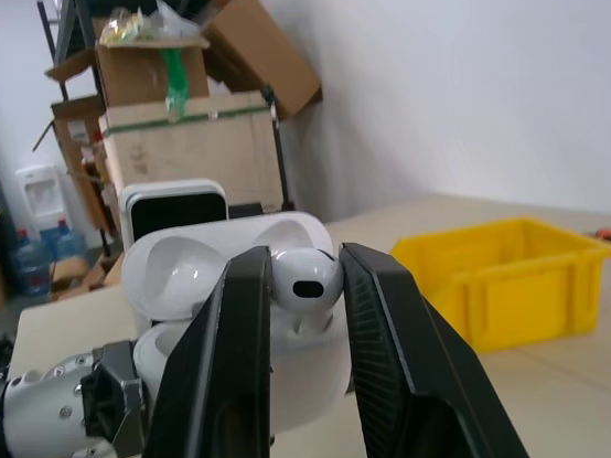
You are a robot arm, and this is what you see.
The distance from the camera to the spot at pixel (103, 49) is 97.9 cm.
From the viewpoint, the spot at pixel (87, 439) is farther than the spot at pixel (467, 359) by approximately 14.9 cm.
Checking the spot at pixel (252, 224) against the spot at pixel (183, 76), the farther from the camera turns out to be the spot at pixel (183, 76).
Looking through the camera, the spot at pixel (580, 338) is about 38.6 cm away.
